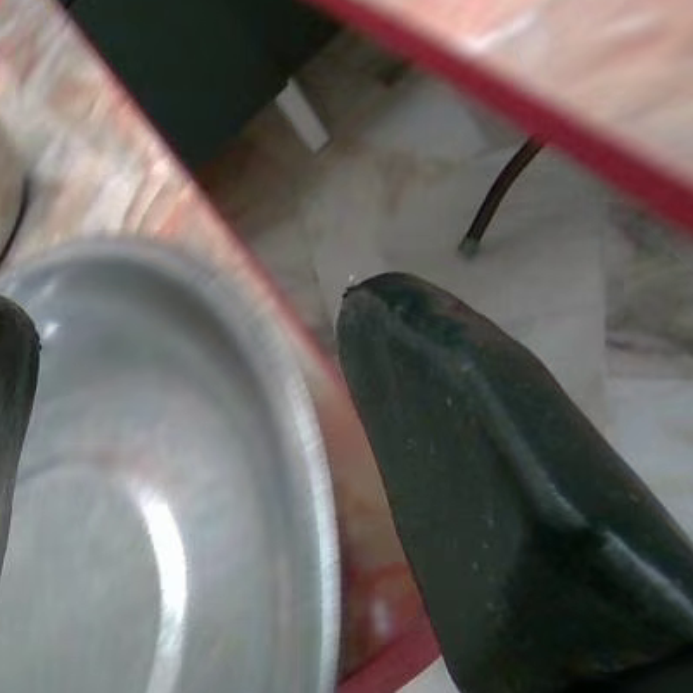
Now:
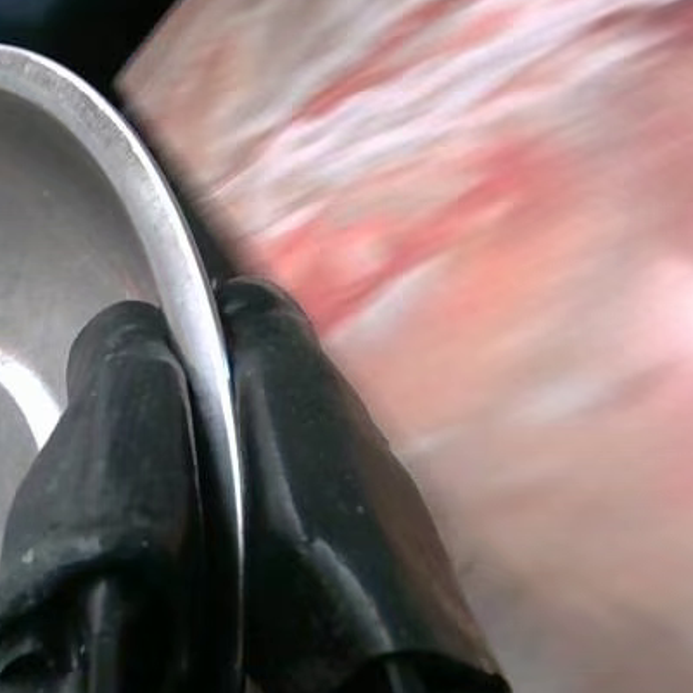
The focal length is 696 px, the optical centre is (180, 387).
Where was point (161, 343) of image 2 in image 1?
moved
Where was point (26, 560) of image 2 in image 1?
moved
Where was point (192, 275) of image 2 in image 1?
moved
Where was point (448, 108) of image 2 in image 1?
out of view
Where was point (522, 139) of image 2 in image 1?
out of view
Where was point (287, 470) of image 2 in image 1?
on the gripper
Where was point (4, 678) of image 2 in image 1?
on the gripper
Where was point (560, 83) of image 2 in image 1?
out of view
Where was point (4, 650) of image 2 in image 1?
on the gripper
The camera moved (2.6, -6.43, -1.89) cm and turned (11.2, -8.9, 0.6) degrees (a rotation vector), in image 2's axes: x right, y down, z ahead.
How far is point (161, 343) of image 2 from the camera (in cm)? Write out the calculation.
Same point in image 1: it moved, so can't triangulate
Depth ≈ 7.7 cm
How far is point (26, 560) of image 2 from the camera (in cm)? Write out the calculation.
Same point in image 1: it moved, so can't triangulate
Depth ≈ 6.0 cm
